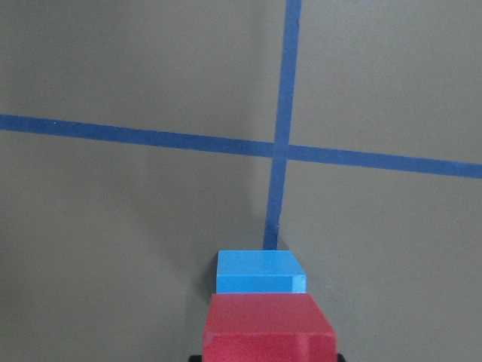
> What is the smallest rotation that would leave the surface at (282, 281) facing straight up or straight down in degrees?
20 degrees
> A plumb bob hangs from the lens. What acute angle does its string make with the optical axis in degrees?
6 degrees
